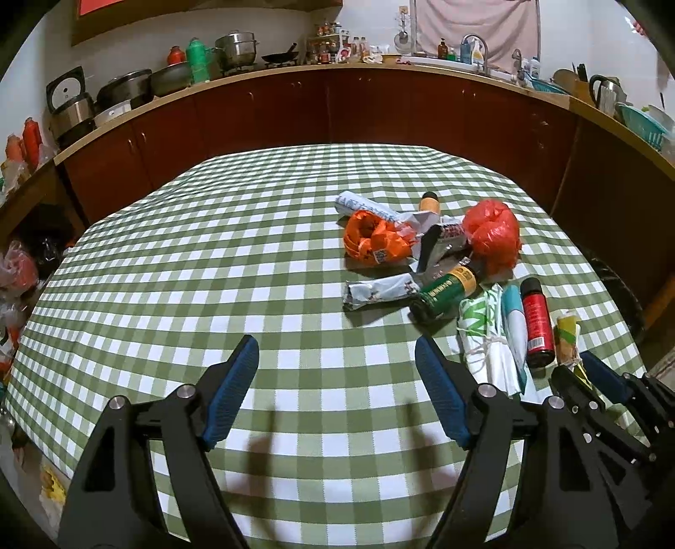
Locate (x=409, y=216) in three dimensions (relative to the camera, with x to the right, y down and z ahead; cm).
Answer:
(6.0, -4.8, 21.1)

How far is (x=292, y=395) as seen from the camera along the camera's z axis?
0.144 metres

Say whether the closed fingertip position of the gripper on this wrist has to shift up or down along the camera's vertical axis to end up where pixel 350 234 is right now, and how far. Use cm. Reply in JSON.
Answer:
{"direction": "up", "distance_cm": 6.5}

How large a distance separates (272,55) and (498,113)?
63.31 inches

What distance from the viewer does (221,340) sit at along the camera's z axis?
172mm

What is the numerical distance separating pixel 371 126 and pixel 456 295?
73.97 inches

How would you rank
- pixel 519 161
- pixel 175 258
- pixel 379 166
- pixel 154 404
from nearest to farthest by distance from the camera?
1. pixel 154 404
2. pixel 175 258
3. pixel 379 166
4. pixel 519 161

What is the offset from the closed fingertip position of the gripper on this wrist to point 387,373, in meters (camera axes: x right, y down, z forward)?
(0.030, 0.028, 0.021)

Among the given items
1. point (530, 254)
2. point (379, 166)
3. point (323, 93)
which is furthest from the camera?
point (323, 93)

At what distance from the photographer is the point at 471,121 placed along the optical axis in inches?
50.66

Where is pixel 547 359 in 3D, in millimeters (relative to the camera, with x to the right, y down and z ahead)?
(140, 58, 126)

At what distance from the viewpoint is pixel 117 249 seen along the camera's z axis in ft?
0.880

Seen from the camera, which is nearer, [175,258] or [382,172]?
[175,258]

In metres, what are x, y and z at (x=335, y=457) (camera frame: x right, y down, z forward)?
(-0.002, 0.100, 0.116)

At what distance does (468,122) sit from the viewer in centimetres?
130.0

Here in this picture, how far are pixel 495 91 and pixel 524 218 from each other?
1479 millimetres

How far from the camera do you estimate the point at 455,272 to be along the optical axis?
0.176 m

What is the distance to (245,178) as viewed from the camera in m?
0.399

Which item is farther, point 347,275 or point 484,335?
point 347,275

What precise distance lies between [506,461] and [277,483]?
0.385 ft

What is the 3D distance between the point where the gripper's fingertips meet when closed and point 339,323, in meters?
0.049

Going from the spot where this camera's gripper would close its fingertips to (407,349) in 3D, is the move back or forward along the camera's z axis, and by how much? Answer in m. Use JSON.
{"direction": "forward", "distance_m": 0.031}

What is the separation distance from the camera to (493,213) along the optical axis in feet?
0.656

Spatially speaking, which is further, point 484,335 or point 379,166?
point 379,166

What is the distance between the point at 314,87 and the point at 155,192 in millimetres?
1594

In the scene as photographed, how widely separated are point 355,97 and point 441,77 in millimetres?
653

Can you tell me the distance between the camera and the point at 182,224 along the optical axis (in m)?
0.293
